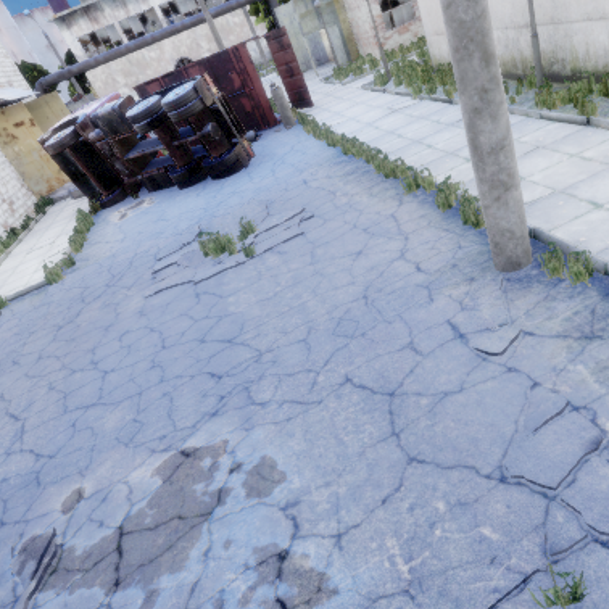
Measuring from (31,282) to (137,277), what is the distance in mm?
5153

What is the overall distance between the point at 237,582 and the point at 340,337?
3.36m

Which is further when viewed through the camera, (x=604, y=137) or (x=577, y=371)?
(x=604, y=137)

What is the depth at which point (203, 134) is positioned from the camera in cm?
1765

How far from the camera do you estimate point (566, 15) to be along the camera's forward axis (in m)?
11.7

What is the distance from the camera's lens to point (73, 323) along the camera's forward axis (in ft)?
37.5

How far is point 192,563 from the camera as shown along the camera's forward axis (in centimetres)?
451

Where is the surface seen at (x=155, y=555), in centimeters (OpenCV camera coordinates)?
(-137, 235, 479)

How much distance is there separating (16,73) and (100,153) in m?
19.5

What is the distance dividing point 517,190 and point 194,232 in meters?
9.20

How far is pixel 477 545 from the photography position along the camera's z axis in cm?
348

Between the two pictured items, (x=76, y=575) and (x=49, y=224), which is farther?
(x=49, y=224)

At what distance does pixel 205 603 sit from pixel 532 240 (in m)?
5.85

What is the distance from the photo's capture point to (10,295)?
14.9 meters

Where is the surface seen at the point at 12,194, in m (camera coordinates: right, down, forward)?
(-12.45, -4.55, 25.30)

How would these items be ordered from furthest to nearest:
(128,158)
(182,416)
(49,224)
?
(49,224) → (128,158) → (182,416)

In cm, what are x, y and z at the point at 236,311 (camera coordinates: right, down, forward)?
(-107, 17, 873)

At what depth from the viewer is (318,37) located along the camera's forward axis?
3635 centimetres

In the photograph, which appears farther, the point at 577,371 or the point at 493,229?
the point at 493,229

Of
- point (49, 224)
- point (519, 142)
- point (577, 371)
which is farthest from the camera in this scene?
point (49, 224)

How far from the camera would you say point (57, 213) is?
25.1 meters

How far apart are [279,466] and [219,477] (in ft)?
2.25

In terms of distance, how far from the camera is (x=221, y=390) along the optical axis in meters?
6.81
